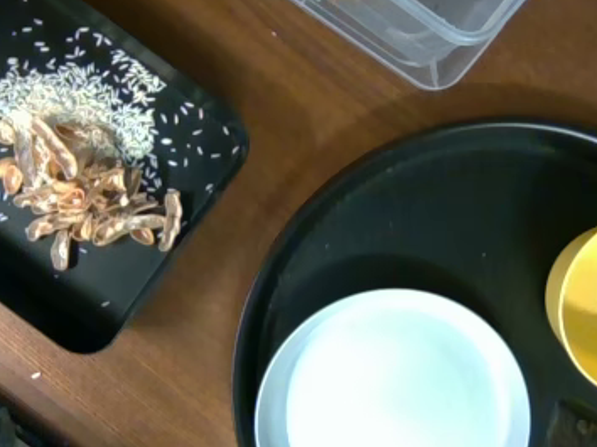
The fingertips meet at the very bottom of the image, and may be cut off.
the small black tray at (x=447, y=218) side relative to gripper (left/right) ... right
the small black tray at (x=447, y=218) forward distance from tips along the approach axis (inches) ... 11.0
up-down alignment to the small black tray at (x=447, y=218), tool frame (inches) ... down by 3.3
